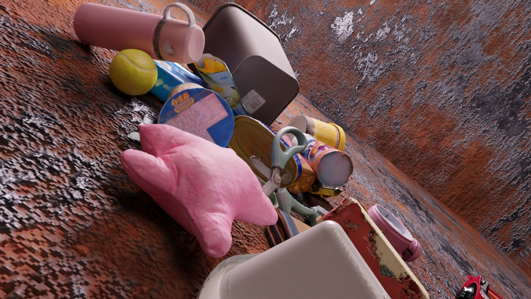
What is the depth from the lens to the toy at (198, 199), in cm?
40.7
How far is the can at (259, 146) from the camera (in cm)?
64.0
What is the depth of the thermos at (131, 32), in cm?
57.1
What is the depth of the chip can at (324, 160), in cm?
77.3
